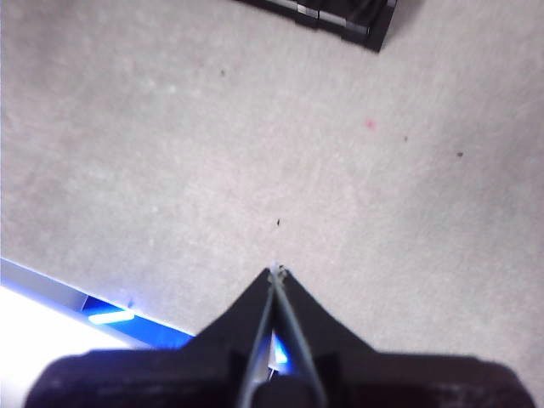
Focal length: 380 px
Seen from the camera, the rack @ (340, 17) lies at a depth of 37.3 cm.
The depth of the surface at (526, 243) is 35.4 cm.
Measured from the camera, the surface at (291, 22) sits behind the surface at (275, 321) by 27.7 cm.
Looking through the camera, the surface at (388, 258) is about 36.0 cm away.
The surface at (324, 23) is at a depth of 38.0 cm.
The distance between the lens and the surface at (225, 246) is 37.1 cm.
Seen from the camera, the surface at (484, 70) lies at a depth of 37.4 cm.
